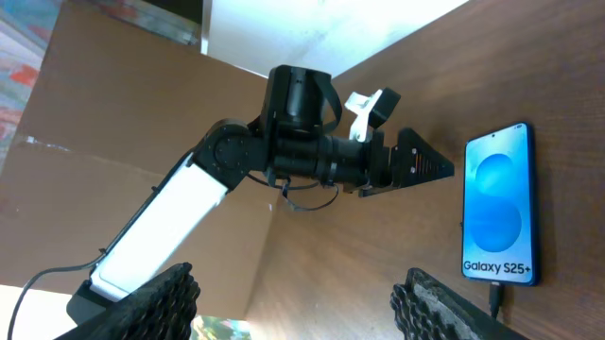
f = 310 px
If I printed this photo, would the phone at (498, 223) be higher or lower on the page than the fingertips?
higher
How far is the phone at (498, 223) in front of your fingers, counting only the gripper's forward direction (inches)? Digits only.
7.1
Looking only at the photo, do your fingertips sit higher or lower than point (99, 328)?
higher
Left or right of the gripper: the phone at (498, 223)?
right
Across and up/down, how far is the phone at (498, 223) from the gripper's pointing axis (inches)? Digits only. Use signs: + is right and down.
[7.7, 4.0]
